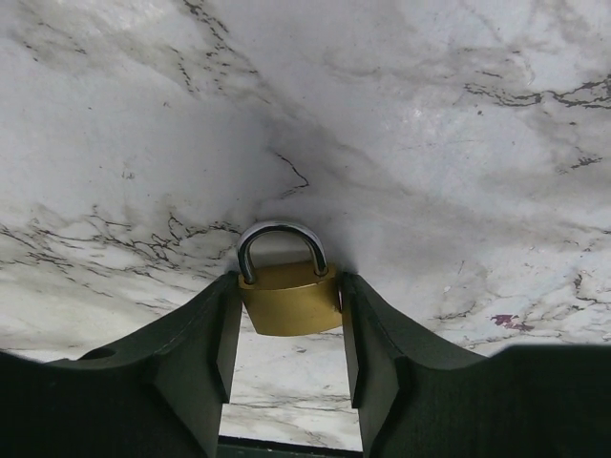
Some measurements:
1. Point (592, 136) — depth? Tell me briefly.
Point (592, 136) has a depth from the camera of 4.1 inches.
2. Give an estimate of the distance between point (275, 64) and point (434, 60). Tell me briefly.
The vector from point (275, 64) to point (434, 60) has a length of 1.5 inches.
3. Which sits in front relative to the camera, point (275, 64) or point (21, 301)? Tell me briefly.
Of point (275, 64) and point (21, 301), the camera is closer to point (275, 64).
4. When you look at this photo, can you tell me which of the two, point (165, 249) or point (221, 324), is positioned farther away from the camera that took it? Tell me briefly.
Of point (165, 249) and point (221, 324), the one farther from the camera is point (165, 249).
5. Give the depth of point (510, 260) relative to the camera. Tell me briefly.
Along the camera's viewing axis, point (510, 260) is 5.6 inches out.
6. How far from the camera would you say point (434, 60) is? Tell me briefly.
Seen from the camera, point (434, 60) lies at a depth of 3.5 inches.
